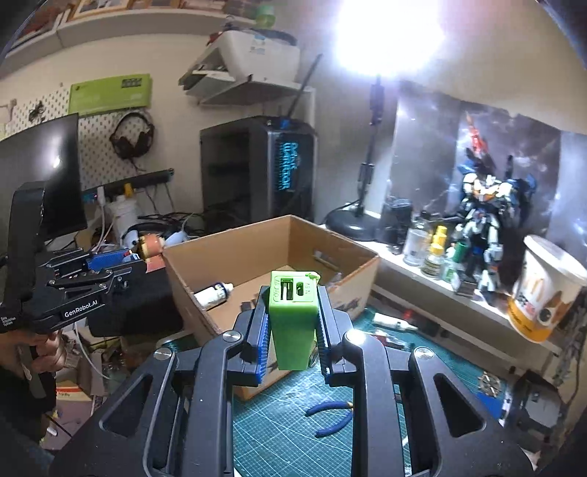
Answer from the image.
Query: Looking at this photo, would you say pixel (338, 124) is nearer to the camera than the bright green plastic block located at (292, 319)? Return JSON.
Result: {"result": false}
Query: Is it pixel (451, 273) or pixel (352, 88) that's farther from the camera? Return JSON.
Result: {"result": "pixel (352, 88)"}
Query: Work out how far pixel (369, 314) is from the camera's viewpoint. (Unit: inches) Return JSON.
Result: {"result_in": 19.0}
